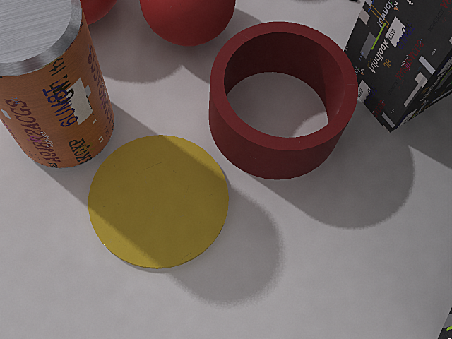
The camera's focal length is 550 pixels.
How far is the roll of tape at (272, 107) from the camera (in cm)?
36.1
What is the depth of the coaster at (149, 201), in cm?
35.4
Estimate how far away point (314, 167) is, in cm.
36.8
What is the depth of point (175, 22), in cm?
36.0
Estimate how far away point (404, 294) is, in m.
0.342
